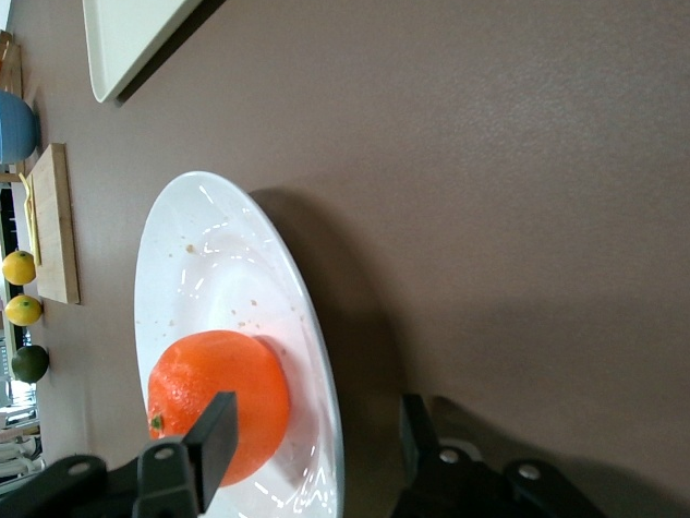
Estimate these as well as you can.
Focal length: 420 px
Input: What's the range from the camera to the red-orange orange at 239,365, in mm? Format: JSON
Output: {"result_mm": 198}
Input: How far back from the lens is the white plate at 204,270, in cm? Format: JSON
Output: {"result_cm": 26.1}
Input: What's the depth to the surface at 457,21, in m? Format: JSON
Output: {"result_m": 0.137}
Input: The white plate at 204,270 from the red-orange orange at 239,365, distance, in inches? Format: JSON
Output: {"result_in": 3.3}
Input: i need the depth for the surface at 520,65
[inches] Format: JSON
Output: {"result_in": 4.8}
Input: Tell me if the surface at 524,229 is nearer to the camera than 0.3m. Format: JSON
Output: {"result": true}
